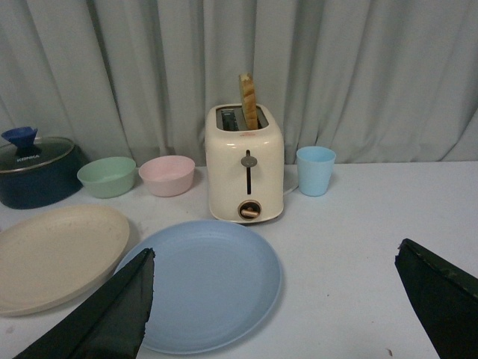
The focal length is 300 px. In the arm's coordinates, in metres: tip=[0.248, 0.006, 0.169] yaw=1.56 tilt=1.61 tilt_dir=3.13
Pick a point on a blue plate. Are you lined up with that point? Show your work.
Blue plate: pixel (218, 273)
Where the gripper would land, going straight down: below the picture
Error right in the picture ~ -0.048 m
Error up in the picture ~ 0.242 m
Picture right, in the arm's axes = (cos(yaw), sin(yaw)) = (cos(1.56), sin(1.56)) = (0.011, 1.000)
Picture up, in the arm's axes = (-sin(yaw), cos(yaw)) = (-1.000, 0.011)
Move = error right * picture right + error up * picture up = -0.048 * (0.011, 1.000) + 0.242 * (-1.000, 0.011) = (-0.243, -0.045) m
Target = tip + move = (0.248, 0.006) + (-0.243, -0.045) = (0.005, -0.039) m
Length of the move = sqrt((-0.243)**2 + (-0.045)**2) = 0.247 m
Lined up (within 0.02 m)? 0.247 >= 0.02, so no
